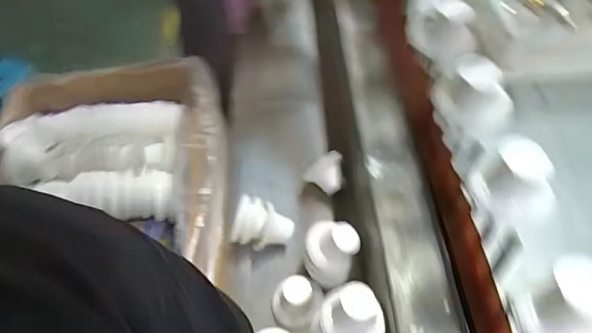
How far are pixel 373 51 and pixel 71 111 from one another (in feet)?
2.160

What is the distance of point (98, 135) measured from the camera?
0.942 m

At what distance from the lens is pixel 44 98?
100.6cm

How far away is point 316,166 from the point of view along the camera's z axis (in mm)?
929

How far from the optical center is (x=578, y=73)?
934 millimetres

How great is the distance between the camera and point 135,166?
892mm

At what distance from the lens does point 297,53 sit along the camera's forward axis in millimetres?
1463

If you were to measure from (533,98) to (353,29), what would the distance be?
42.7 cm

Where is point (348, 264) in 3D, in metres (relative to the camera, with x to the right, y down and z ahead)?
(0.092, 0.171, 0.802)

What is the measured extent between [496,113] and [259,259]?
0.530 m

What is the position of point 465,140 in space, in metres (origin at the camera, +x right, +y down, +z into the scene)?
(0.237, -0.036, 0.644)

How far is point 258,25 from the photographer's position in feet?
4.534

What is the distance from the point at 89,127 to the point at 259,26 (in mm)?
628

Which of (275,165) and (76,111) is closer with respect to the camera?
(76,111)

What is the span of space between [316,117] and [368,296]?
2.283 ft

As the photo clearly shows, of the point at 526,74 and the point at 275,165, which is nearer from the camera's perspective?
the point at 526,74

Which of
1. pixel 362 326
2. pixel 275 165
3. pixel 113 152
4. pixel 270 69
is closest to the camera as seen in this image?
pixel 362 326

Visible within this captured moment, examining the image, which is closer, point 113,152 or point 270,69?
point 113,152

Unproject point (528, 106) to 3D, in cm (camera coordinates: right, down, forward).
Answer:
(52.3, -13.5, 103.7)

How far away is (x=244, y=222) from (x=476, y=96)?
48.3 centimetres

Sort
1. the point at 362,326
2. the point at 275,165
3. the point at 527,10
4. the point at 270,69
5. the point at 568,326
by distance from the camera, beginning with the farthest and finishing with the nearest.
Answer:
1. the point at 270,69
2. the point at 275,165
3. the point at 527,10
4. the point at 362,326
5. the point at 568,326

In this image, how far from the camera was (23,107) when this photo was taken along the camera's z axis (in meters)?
1.021

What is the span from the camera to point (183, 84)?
0.916 metres
